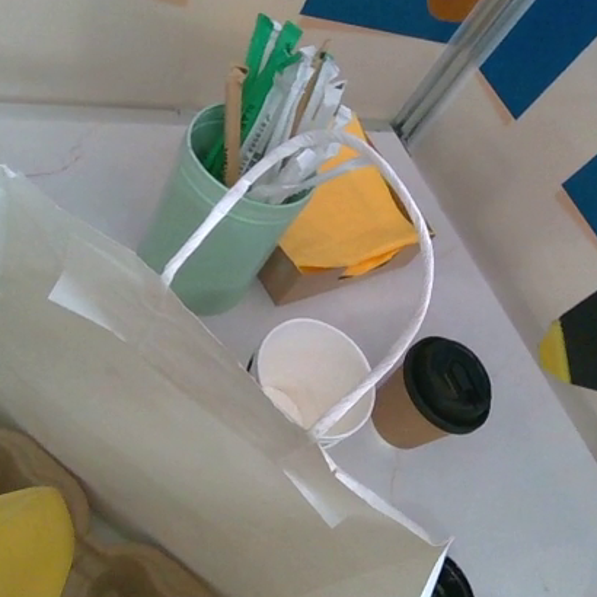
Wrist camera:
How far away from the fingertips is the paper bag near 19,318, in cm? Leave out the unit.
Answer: 23.3
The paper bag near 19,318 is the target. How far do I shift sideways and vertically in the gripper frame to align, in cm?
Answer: 15.5 left / 4.9 down
